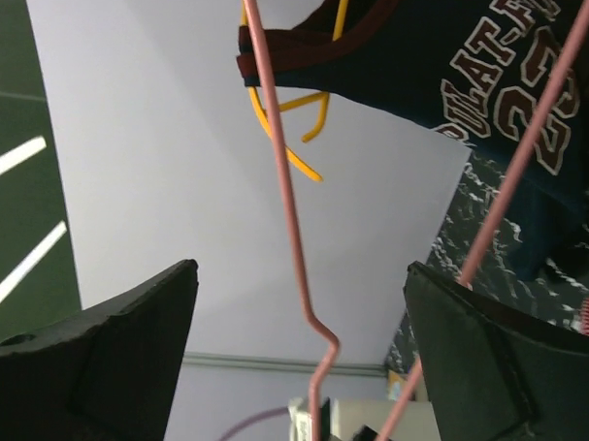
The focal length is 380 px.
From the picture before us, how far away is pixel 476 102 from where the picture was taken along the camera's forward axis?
0.360 meters

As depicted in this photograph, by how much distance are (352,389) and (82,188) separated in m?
0.959

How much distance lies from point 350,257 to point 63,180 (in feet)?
2.378

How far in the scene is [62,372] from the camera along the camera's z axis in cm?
6.9

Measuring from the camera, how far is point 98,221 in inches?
37.19

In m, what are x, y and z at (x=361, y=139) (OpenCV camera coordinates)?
(0.149, -0.181, 0.843)

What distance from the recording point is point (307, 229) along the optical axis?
37.93 inches

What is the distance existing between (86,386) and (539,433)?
8.7 centimetres

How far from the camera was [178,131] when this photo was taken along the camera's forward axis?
0.829 meters

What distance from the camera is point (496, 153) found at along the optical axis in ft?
1.221

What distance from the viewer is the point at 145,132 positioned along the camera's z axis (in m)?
0.829

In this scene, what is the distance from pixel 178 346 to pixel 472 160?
33.85 inches

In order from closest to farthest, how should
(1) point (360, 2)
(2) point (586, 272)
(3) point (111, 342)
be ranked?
(3) point (111, 342) < (1) point (360, 2) < (2) point (586, 272)

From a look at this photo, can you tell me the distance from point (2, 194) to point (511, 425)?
1.243 metres

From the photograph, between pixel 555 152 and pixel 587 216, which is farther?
pixel 587 216

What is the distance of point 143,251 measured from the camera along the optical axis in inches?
39.03

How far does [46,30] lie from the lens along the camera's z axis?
2.388 feet

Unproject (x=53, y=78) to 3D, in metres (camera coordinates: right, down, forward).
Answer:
(-0.487, -0.287, 0.773)

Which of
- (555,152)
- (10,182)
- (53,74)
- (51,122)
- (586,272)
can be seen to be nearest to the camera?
(555,152)

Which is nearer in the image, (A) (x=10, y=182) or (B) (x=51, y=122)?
(B) (x=51, y=122)

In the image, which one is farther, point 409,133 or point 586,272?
point 409,133

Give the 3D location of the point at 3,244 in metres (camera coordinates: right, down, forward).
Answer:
(-0.857, 0.071, 1.125)

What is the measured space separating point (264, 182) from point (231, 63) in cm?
26.9
